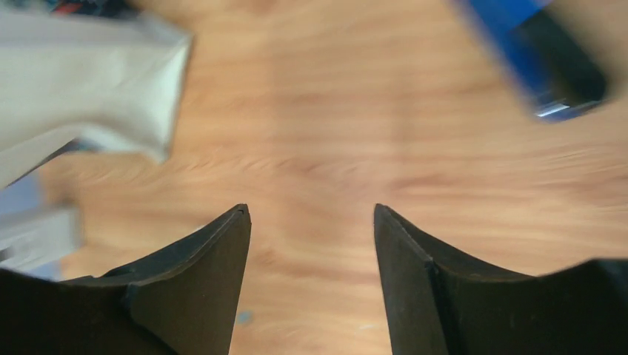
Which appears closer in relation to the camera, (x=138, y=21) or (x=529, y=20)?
(x=529, y=20)

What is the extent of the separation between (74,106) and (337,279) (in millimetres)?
305

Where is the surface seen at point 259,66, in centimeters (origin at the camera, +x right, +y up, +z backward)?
(-5.0, 10.7, -30.8)

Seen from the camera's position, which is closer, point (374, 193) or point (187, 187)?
point (374, 193)

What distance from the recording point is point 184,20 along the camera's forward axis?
0.330 meters

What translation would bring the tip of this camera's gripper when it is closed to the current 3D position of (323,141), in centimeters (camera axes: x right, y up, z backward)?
(1.8, 5.0, -15.0)

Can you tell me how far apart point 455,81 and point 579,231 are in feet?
0.481

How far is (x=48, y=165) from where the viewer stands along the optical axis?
468 mm

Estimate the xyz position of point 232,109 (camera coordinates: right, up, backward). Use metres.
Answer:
(-0.082, 0.068, -0.330)

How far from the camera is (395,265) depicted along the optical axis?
10.7 cm

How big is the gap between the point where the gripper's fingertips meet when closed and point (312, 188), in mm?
164

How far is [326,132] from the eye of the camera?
29.6 cm

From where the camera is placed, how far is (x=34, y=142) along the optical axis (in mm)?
284

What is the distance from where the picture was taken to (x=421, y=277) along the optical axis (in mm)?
82

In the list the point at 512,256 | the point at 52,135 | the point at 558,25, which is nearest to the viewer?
the point at 558,25

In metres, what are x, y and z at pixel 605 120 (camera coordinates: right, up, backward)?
(0.204, 0.038, -0.218)

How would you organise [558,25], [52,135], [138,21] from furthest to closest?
[138,21]
[52,135]
[558,25]

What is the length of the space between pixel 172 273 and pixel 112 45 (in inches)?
11.16

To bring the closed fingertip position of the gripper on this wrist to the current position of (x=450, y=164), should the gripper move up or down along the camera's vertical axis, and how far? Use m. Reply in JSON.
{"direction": "up", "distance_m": 0.027}

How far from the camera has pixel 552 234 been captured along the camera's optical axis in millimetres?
244

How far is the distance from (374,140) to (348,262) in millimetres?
123

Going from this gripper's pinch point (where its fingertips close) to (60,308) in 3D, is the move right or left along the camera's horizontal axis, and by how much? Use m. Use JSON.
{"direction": "left", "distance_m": 0.029}

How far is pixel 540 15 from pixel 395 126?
120mm

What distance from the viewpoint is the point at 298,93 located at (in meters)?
0.300

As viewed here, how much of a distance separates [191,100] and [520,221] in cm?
33.5

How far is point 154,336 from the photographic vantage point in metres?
0.063

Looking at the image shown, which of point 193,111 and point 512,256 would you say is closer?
point 512,256
